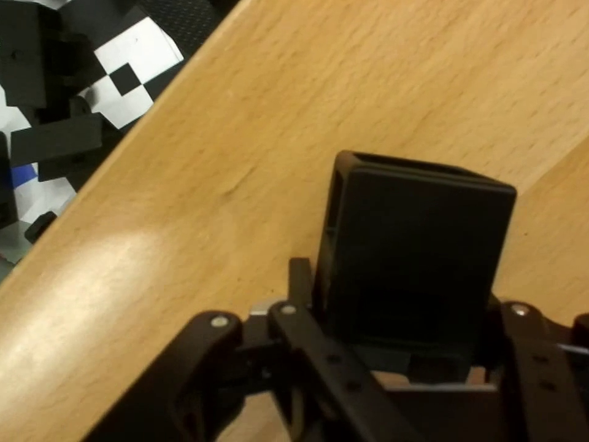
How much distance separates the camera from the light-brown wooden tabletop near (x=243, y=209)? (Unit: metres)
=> 0.16 metres
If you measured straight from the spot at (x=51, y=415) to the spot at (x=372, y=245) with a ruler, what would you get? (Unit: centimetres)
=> 16 centimetres
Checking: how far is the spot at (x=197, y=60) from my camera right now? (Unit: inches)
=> 6 inches
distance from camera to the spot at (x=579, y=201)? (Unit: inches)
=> 6 inches
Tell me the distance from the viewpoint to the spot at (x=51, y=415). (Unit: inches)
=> 7 inches
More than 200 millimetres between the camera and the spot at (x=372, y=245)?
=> No
